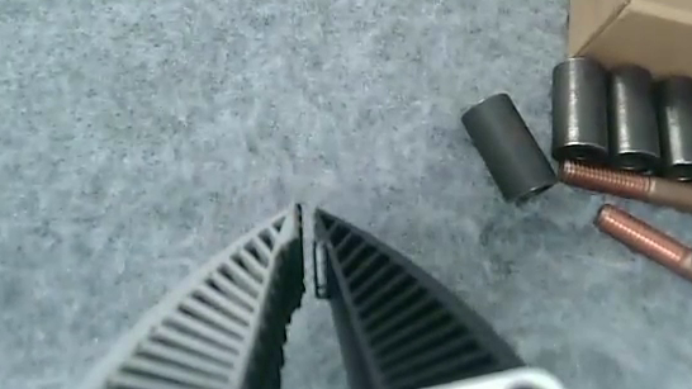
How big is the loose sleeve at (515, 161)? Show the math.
Actual span: about 3.2 cm
Edge pixels: (482, 101), (534, 194)
Span in pixels = sqrt((534 - 482)^2 + (194 - 101)^2) = 107 px
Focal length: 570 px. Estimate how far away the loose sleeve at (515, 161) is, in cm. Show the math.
Distance from the camera = focal length * actual span / span in pixels = 570 * 3.2 / 107 = 17.0 cm
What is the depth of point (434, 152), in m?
0.188
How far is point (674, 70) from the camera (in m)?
0.196
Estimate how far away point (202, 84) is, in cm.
18.5
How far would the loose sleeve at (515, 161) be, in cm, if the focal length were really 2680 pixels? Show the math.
Distance from the camera = focal length * actual span / span in pixels = 2680 * 3.2 / 107 = 80.1 cm
